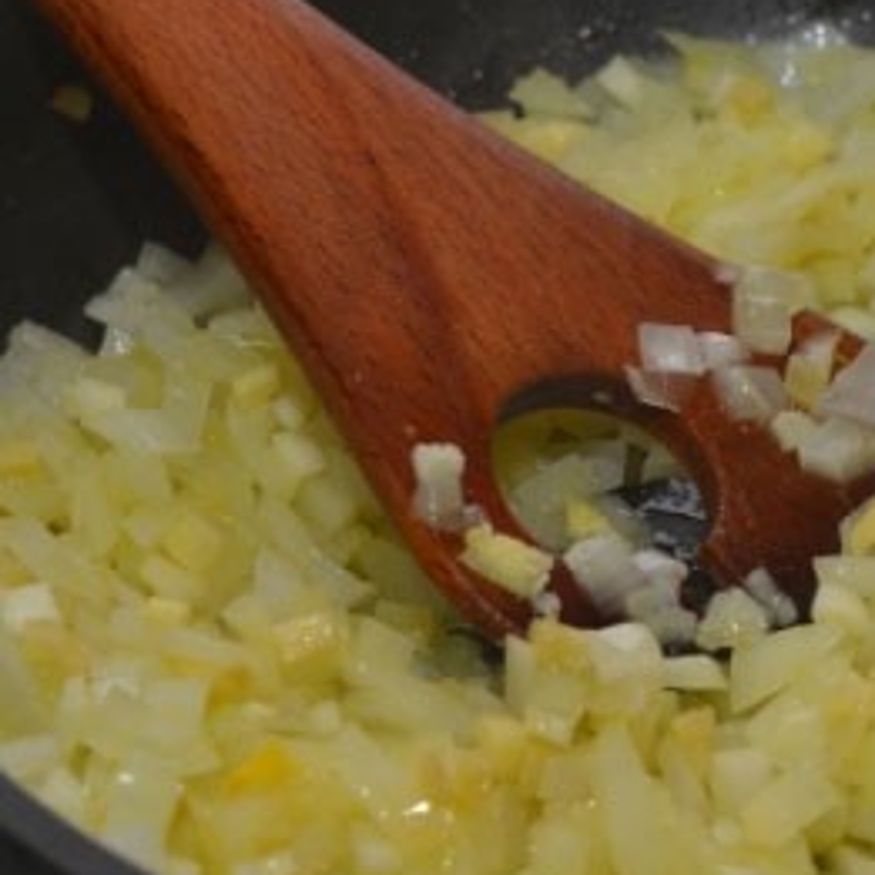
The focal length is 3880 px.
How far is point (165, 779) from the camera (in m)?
0.466
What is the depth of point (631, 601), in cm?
50.8
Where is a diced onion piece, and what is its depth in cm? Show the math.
Position in the image: (507, 561)
Edges: (467, 538), (548, 581)
Span in pixels = sqrt((548 - 467)^2 + (581 - 538)^2) = 92 px
Physical span: about 1.2 cm
Depth = focal length * physical span / span in pixels = 3880 * 1.2 / 92 = 50.6 cm
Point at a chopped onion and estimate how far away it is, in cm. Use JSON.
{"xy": [843, 450], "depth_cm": 51.9}
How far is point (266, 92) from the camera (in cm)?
50.4
